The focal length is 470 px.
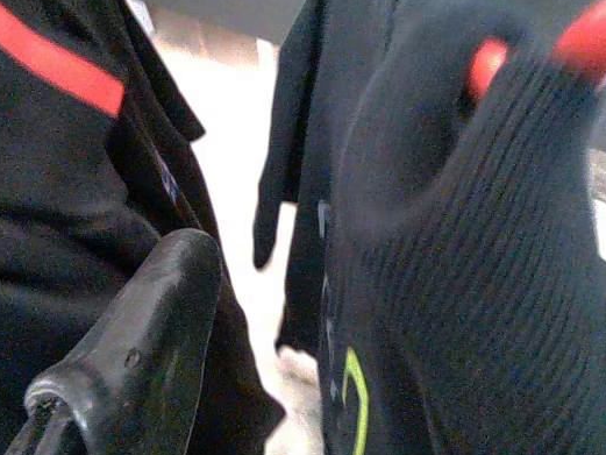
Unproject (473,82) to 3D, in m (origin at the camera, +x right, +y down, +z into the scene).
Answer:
(0.024, -0.020, 0.065)

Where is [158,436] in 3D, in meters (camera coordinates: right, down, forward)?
(-0.020, 0.029, 0.065)

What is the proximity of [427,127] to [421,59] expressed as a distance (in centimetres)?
1.0

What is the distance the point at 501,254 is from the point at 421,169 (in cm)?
1.7

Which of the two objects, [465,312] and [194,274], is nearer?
[465,312]

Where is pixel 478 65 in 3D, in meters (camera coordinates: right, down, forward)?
(0.024, -0.022, 0.064)

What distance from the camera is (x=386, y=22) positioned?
87 mm

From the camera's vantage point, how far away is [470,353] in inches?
2.42

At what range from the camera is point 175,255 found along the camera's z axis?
0.271ft

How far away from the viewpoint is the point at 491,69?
63mm

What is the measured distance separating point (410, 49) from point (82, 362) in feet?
0.209

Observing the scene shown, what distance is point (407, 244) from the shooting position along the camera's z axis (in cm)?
6.5

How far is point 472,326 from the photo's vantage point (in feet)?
0.200

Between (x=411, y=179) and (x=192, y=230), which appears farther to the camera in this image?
(x=192, y=230)

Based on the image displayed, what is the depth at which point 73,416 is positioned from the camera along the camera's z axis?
5.6cm

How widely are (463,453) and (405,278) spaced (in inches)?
0.97

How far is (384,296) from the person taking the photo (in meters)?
0.069

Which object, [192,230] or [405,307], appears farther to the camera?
[192,230]

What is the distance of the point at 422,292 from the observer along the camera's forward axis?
6.5 cm
